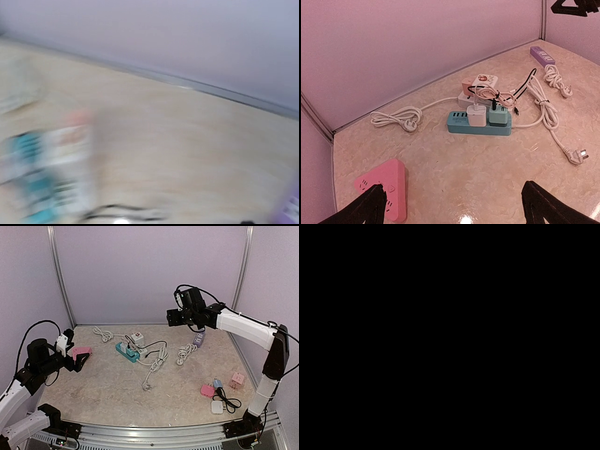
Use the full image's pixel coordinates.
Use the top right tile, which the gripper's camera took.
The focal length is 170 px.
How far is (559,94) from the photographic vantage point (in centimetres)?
44.8

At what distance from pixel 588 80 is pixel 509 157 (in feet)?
1.560

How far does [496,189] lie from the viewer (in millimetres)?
293

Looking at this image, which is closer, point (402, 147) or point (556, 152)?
point (556, 152)

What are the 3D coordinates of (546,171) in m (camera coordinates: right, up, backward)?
(0.200, -0.125, -0.293)

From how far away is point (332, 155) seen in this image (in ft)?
1.543

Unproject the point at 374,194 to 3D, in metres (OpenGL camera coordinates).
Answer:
(-0.045, -0.048, -0.081)

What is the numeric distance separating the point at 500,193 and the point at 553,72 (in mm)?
422

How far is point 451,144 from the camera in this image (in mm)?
394

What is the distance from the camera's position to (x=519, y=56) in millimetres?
662

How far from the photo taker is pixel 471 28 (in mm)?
597

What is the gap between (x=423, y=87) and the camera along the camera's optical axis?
0.598 metres

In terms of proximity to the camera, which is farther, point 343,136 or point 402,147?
point 343,136

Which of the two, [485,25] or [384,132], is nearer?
[384,132]

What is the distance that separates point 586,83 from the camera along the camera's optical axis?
18.16 inches

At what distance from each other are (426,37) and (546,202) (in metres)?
0.574

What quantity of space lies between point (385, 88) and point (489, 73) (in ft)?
1.267
